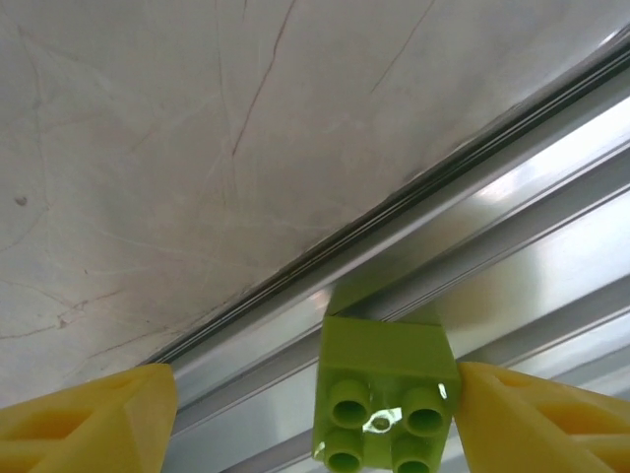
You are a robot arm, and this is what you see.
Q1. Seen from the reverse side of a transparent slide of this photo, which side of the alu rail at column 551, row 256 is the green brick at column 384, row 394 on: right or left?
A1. Right

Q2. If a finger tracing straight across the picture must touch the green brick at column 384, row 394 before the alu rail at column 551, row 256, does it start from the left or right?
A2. Left

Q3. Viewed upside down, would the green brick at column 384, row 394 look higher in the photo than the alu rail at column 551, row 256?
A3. Yes

